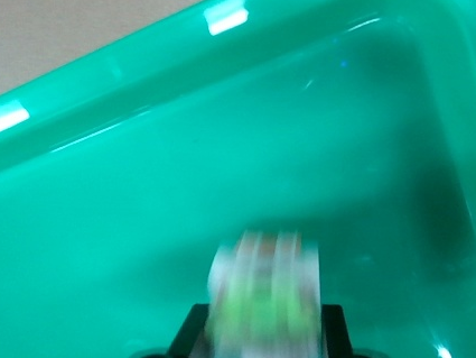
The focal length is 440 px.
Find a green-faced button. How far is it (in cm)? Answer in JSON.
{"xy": [264, 311], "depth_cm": 13.9}
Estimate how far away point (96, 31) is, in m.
0.169
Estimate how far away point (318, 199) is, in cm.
17.9
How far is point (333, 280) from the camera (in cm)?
19.1
